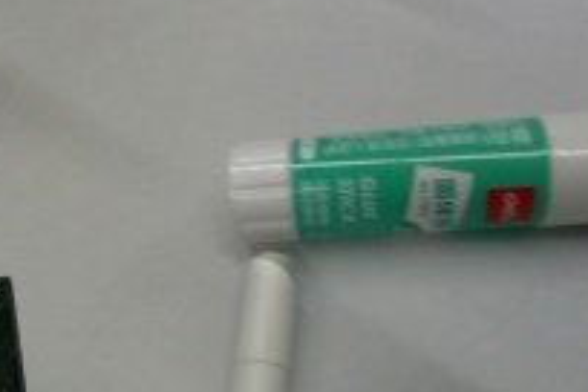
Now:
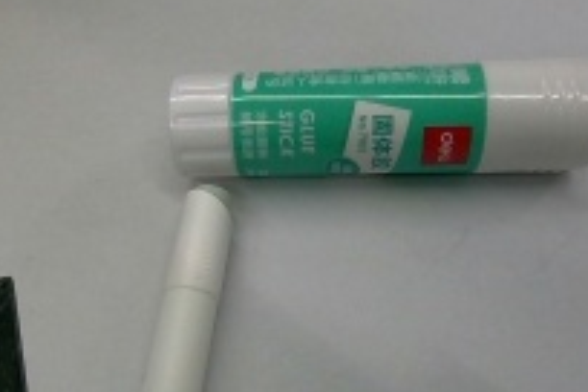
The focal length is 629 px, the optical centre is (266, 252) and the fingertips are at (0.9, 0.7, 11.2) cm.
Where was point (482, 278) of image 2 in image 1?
[553, 335]
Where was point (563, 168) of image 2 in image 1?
out of view
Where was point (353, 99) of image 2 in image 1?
[412, 163]
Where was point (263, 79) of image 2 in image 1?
[321, 146]
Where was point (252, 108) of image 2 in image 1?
[311, 176]
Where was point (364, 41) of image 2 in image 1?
[419, 93]
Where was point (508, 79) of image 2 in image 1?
[572, 134]
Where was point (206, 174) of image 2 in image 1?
[267, 240]
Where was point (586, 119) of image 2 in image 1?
out of view
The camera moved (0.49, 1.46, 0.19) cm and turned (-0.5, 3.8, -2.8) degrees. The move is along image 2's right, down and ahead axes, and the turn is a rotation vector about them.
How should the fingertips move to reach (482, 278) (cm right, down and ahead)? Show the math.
Same point in image 1: (553, 335)
Lens distortion: small
With the camera's turn undone = (553, 335) rotated by (0.5, -3.8, 2.8) degrees = (500, 340)
Parallax in y = 340 - 278 = 62 px
Pixels from centre = 340 - 252 = 88 px
Depth = (focal length · move down - pixels from centre · move ahead) / parallax = (629 · 1.46 - 88 · 0.19) / 62 = (918.34 - 16.72) / 62 = 901.62 / 62 = 14.5 cm
Right of the camera = (x - centre x) · depth / focal length = (482 - 266) · 14.5 / 629 = 5.0 cm
Down from the camera = (y - centre y) · depth / focal length = (278 - 252) · 14.5 / 629 = 0.6 cm
Offset = (right, down, depth) - fingertips = (5.0, 0.6, 14.5) - (0.9, 0.7, 11.2) = (4.1, -0.1, 3.3) cm
Would closing now pinch that exact spot? no
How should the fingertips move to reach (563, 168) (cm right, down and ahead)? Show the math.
Same point in image 1: out of view, so can't triangulate
Estimated depth ≈ 14.5 cm
Right of the camera = (x - centre x) · depth / focal length = (563 - 266) · 14.5 / 629 = 6.8 cm
Down from the camera = (y - centre y) · depth / focal length = (168 - 252) · 14.5 / 629 = -1.9 cm
Offset = (right, down, depth) - fingertips = (6.8, -1.9, 14.5) - (0.9, 0.7, 11.2) = (5.9, -2.6, 3.3) cm
Would closing now pinch that exact spot? no
